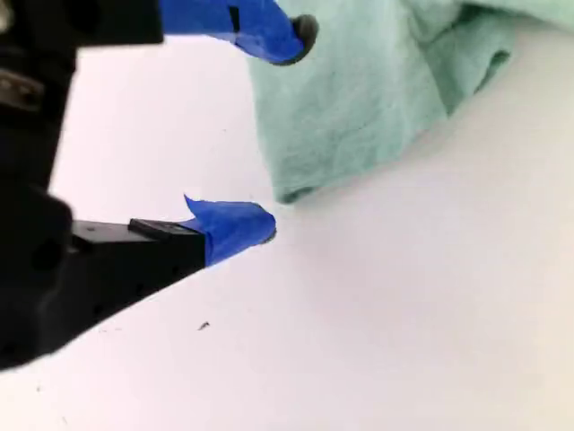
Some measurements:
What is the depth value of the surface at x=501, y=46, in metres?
0.168
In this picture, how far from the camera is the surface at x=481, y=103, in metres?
0.190
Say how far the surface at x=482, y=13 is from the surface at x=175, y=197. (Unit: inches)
6.9
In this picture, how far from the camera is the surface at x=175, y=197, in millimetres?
234
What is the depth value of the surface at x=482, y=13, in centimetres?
16.9
